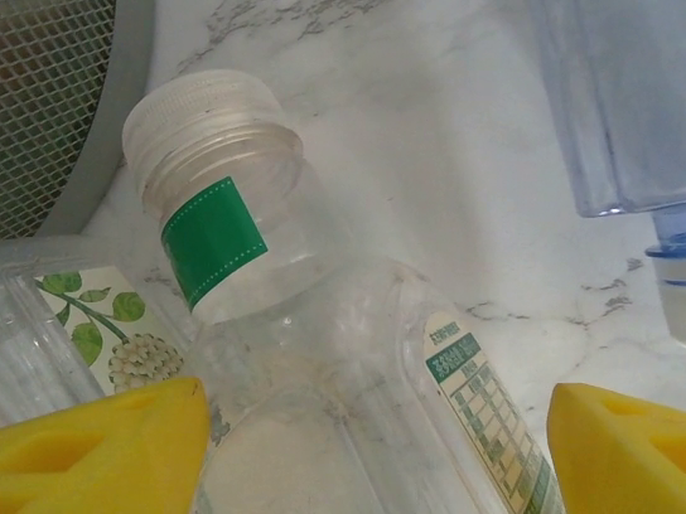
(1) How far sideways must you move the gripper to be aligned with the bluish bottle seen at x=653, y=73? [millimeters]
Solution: right 68
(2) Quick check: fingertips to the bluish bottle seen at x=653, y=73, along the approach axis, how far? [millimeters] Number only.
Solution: 58
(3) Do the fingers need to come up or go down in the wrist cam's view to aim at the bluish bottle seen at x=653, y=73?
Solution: up
